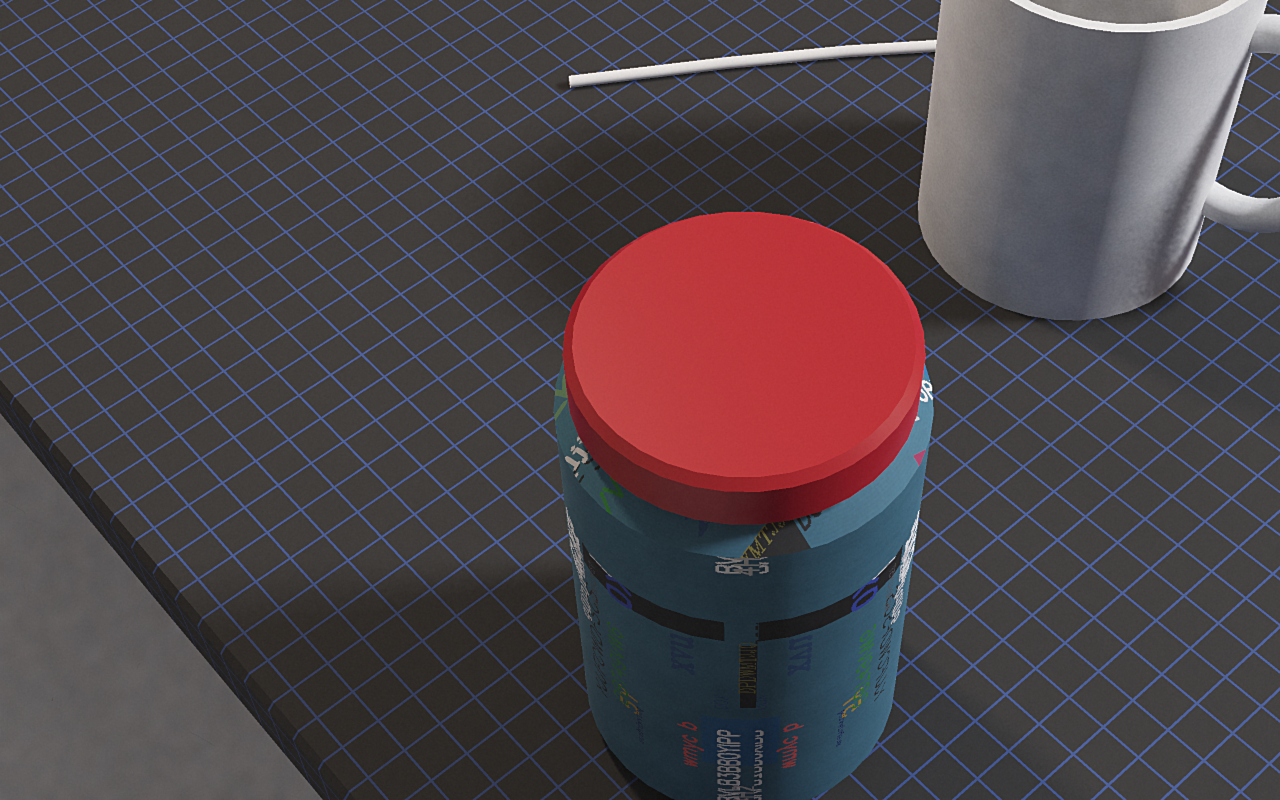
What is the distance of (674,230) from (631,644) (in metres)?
0.091

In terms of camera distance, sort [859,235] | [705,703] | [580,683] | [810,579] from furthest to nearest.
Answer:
[859,235]
[580,683]
[705,703]
[810,579]

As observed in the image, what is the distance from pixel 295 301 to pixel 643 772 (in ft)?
0.641

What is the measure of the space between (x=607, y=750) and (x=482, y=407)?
0.381 feet

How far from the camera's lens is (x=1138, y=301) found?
0.556 m

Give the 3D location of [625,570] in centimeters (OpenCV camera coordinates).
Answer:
(-0.3, 3.5, 38.9)

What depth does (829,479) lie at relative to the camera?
35.9 centimetres

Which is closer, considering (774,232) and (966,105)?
(774,232)

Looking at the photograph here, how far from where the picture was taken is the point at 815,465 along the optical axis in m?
0.357

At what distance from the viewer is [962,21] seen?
0.501 m

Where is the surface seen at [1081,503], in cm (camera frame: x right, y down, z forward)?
(12.1, 2.8, 51.7)

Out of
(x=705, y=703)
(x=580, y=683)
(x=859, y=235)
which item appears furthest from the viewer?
(x=859, y=235)

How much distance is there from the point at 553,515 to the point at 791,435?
0.170m

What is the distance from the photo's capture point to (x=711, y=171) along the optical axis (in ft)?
1.966

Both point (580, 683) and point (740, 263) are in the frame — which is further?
point (580, 683)

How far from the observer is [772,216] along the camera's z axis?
1.301ft

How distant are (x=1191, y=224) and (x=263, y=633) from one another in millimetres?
285

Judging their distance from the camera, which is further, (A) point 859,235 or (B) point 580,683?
(A) point 859,235

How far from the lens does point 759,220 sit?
1.300 feet

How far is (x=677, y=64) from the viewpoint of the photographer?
624 mm

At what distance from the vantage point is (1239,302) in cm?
55.8

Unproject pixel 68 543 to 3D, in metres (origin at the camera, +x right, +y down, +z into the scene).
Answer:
(-0.461, 0.116, 1.526)

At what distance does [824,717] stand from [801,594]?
5.8 cm
